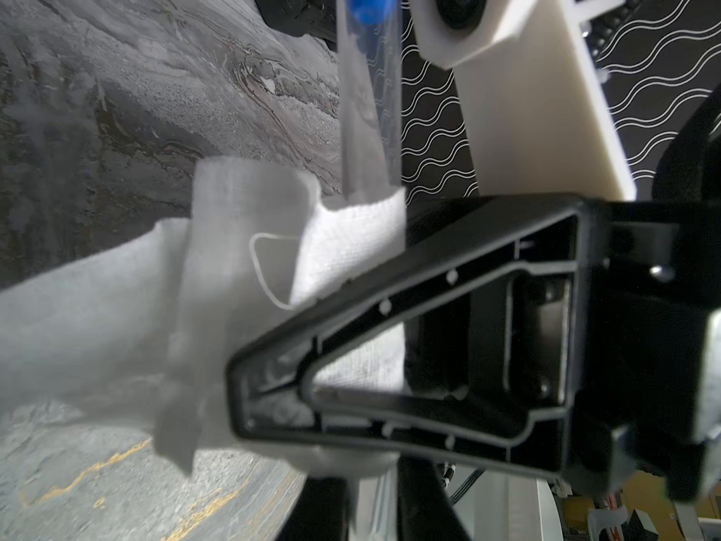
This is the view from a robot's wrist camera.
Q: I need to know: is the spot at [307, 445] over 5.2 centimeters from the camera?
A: Yes.
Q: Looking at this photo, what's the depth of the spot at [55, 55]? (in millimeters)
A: Around 189 millimeters.
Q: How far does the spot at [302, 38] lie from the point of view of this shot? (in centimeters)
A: Around 44.2 centimeters.
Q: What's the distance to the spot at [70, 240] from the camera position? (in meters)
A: Around 0.177 meters.
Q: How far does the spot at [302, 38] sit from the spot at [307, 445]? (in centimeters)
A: Around 52.5 centimeters.
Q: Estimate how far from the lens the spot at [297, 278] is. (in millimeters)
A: Around 62 millimeters.
